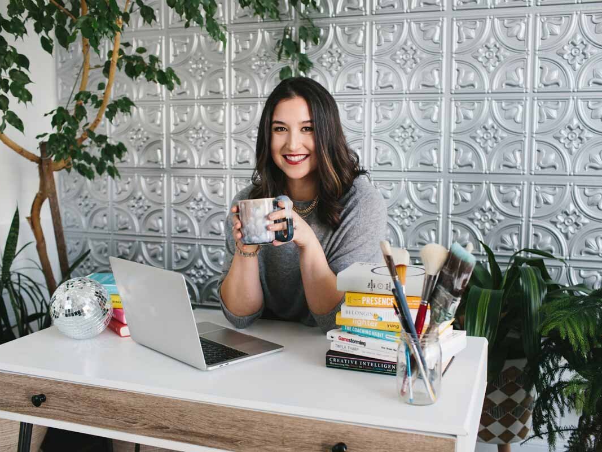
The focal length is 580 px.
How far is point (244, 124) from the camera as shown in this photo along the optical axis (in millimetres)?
3024

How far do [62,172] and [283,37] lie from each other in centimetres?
154

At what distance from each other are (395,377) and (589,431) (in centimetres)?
105

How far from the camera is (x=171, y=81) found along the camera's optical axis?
2.74 meters

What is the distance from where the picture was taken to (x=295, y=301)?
187 cm

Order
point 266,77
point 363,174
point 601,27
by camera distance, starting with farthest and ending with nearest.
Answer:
1. point 266,77
2. point 601,27
3. point 363,174

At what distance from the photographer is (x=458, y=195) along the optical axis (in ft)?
8.90

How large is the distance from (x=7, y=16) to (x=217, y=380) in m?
2.63

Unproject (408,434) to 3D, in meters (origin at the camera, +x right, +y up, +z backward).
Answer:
(0.19, -0.37, -1.04)

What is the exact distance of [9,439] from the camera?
2262mm

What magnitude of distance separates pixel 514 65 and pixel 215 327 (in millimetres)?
1799

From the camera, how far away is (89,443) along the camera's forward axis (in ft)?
8.90

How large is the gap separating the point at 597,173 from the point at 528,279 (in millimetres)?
684

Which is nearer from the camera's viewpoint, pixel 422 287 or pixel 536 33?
pixel 422 287

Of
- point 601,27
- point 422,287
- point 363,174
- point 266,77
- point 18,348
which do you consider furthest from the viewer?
point 266,77

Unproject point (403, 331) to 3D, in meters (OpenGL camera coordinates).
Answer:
(0.19, -0.20, -1.10)

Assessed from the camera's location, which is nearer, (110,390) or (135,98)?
(110,390)

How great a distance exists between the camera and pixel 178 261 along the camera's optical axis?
322 centimetres

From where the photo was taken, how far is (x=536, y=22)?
2536 millimetres

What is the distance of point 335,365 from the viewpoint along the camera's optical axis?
4.28ft

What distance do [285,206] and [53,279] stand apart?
6.45ft

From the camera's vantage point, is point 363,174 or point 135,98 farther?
point 135,98

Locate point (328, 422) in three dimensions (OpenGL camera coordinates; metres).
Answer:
(0.05, -0.36, -1.08)
